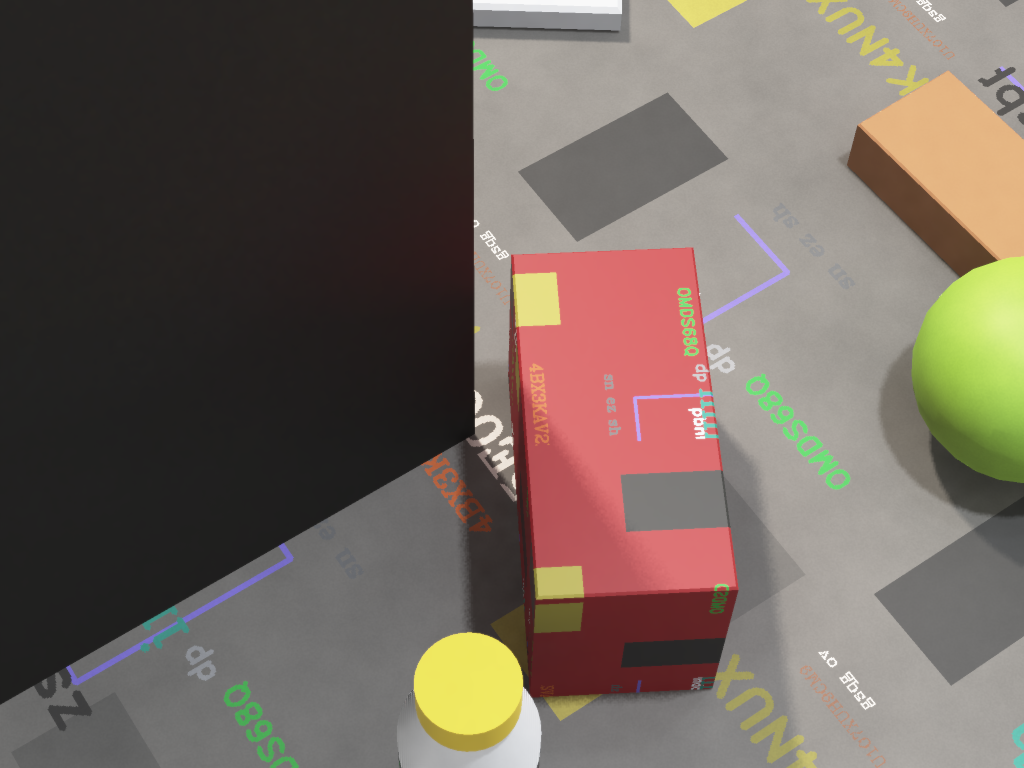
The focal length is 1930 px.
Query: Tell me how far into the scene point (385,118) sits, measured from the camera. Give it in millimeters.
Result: 528 millimeters
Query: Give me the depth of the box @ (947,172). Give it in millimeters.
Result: 739 millimeters
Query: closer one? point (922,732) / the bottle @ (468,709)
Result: the bottle @ (468,709)
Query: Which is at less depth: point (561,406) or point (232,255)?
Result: point (232,255)
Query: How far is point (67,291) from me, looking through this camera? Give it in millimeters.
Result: 503 millimeters
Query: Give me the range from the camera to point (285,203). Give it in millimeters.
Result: 530 millimeters
